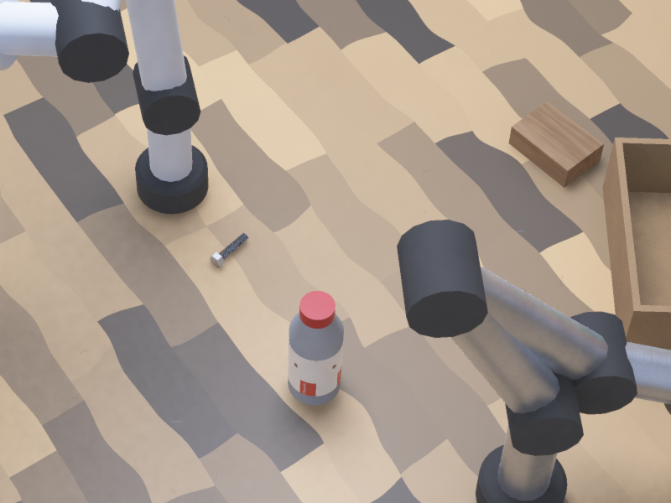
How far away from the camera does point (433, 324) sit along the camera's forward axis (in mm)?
1216

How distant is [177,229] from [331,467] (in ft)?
0.969

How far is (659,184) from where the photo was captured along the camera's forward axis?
1.691 m

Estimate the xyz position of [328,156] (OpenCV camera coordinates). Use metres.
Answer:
(-0.007, -0.094, 1.718)

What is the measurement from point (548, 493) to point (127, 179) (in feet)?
1.711

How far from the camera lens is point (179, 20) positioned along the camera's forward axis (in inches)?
71.78

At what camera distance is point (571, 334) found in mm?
1326

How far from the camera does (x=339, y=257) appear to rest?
1.644 metres

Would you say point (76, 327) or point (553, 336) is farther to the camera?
point (76, 327)

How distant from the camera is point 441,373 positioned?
1.569 m

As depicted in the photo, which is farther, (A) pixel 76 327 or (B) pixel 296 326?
(A) pixel 76 327

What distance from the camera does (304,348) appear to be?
4.848ft

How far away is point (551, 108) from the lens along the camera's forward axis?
1.731 meters

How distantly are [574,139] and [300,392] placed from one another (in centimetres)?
39.3

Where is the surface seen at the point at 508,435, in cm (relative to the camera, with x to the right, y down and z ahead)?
(13.9, 14.8, 140.4)

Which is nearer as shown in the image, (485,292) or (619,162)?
(485,292)

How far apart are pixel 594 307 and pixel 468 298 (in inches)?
17.72
